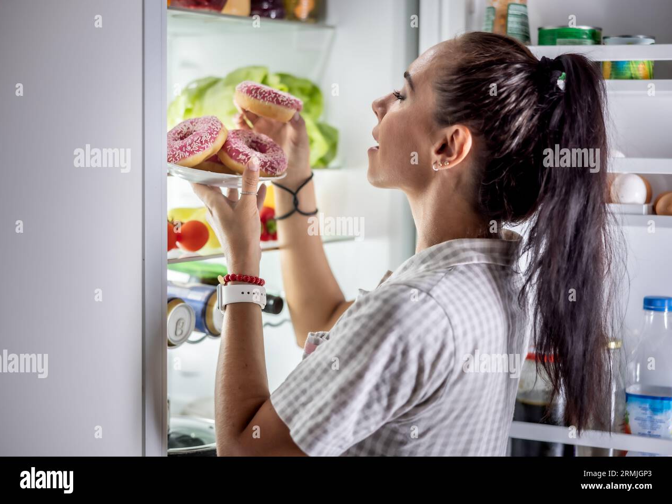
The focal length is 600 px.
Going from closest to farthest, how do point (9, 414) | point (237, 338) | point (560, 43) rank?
point (9, 414) → point (237, 338) → point (560, 43)

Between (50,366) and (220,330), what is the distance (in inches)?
14.2

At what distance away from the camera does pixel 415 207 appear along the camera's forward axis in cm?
82

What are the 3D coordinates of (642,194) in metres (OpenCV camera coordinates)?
(0.55, -0.10, 1.08)

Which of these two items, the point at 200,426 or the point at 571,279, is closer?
the point at 571,279

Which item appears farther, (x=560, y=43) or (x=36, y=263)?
(x=560, y=43)

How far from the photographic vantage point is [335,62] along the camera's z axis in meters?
1.27

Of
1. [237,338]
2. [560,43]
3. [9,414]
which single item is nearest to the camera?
[9,414]

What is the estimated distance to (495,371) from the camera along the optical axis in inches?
27.1

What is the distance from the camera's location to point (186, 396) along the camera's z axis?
1.20 meters

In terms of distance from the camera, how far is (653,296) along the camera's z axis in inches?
45.5

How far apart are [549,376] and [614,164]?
45cm

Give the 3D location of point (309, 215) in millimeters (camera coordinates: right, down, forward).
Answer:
(-56, -77, 1250)

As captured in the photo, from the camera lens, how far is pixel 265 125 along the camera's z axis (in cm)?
117

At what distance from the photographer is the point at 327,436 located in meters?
0.62

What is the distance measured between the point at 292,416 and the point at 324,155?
733 millimetres

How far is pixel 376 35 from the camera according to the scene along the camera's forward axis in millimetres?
1258

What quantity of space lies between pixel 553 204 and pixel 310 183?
638 millimetres

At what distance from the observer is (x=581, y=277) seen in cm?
75

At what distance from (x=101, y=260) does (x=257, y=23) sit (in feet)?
2.06

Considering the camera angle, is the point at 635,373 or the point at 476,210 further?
the point at 635,373

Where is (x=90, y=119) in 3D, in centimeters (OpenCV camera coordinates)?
(-28, -15, 68)

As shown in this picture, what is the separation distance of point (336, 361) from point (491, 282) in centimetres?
21
